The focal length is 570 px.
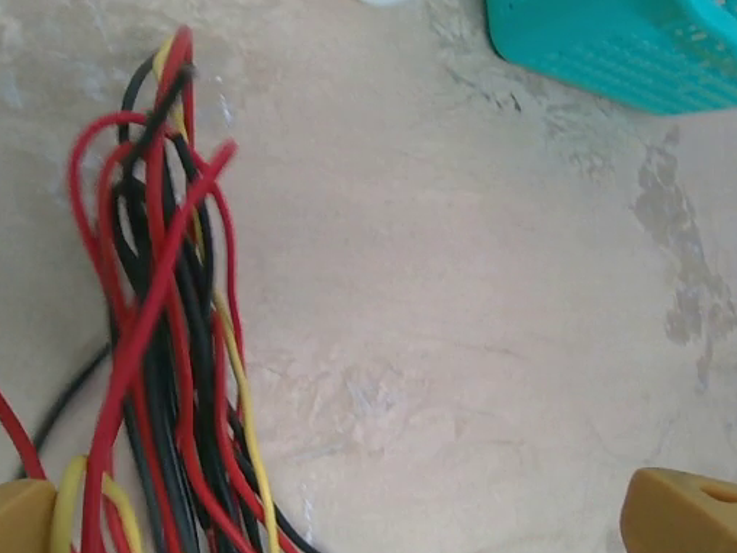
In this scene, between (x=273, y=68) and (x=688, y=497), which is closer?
(x=688, y=497)

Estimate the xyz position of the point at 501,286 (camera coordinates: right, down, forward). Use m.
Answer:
(0.067, 0.005, 0.293)

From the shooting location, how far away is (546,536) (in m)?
0.287

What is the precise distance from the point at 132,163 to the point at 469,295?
169 mm

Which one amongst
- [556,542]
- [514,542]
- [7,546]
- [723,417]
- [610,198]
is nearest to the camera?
[7,546]

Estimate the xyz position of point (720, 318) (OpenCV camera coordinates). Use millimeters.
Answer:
(278, 34, 462)

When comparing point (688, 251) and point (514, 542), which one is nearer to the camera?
point (514, 542)

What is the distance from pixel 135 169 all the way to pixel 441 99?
16.8cm

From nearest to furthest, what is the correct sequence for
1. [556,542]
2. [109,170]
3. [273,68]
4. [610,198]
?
[109,170]
[273,68]
[556,542]
[610,198]

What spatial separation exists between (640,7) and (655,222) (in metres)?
0.209

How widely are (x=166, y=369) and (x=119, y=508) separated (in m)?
0.042

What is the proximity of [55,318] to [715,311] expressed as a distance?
47.1cm

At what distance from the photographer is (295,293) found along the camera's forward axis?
0.214 m

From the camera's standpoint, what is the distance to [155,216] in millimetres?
160

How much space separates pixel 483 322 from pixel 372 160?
9.7 centimetres

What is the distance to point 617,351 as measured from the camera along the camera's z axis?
356mm

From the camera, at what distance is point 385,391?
0.234 m

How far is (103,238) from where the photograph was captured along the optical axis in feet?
0.540

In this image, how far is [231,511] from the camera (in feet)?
0.569

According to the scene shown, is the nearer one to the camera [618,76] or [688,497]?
[688,497]

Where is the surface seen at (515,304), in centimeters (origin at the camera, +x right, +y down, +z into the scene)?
(7.6, 1.4, 29.8)

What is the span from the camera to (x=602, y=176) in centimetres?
37.5

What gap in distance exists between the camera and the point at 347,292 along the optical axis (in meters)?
0.229
